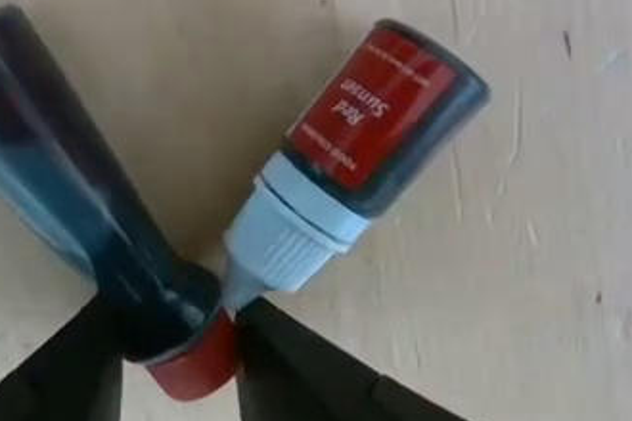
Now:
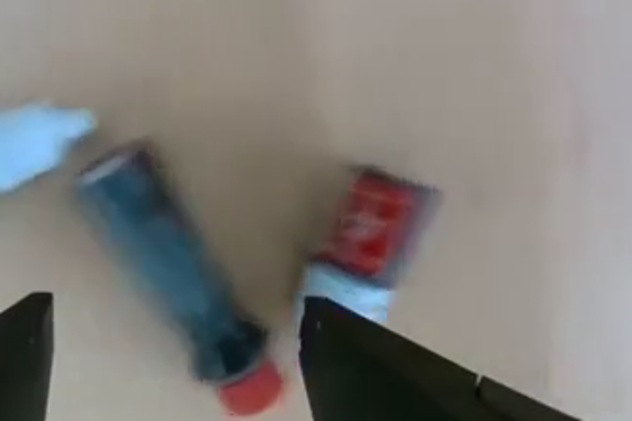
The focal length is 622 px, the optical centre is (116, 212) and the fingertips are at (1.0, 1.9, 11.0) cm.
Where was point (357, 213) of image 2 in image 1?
[353, 91]
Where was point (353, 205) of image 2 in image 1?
[350, 78]
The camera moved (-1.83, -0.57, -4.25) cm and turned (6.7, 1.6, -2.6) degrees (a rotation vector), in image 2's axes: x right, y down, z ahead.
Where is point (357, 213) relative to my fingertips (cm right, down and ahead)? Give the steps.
Match in image 1: (353, 91)
Lens distortion: small
With the camera's turn undone = (353, 91) rotated by (-6.7, -1.6, 2.6) degrees = (333, 176)
Shift in y = 176 - 213 = -37 px
Pixels from centre = 176 - 212 = -36 px
Depth = (focal length × move down - pixels from centre × move ahead) / shift = (622 × (-0.57) - (-36) × (-4.25)) / (-37) = (-354.54 - 153) / (-37) = -507.54 / (-37) = 13.7 cm
Right of the camera = (x - centre x) × depth / focal length = (357 - 116) × 13.7 / 622 = 5.3 cm
Down from the camera = (y - centre y) × depth / focal length = (213 - 212) × 13.7 / 622 = 0.0 cm
Offset = (right, down, depth) - fingertips = (5.3, 0.0, 13.7) - (1.0, 1.9, 11.0) = (4.3, -1.9, 2.7) cm
Between the fingers? no
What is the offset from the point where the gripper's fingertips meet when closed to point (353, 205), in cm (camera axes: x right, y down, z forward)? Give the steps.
Match in image 1: (350, 78)
Lens distortion: small
With the camera's turn undone = (350, 78) rotated by (-6.7, -1.6, 2.6) degrees = (331, 163)
Shift in y = 163 - 205 = -42 px
Pixels from centre = 163 - 212 = -49 px
Depth = (focal length × move down - pixels from centre × move ahead) / shift = (622 × (-0.57) - (-49) × (-4.25)) / (-42) = (-354.54 - 208.25) / (-42) = -562.79 / (-42) = 13.4 cm
Right of the camera = (x - centre x) × depth / focal length = (353 - 116) × 13.4 / 622 = 5.1 cm
Down from the camera = (y - centre y) × depth / focal length = (205 - 212) × 13.4 / 622 = -0.2 cm
Offset = (right, down, depth) - fingertips = (5.1, -0.2, 13.4) - (1.0, 1.9, 11.0) = (4.1, -2.1, 2.4) cm
Between the fingers? no
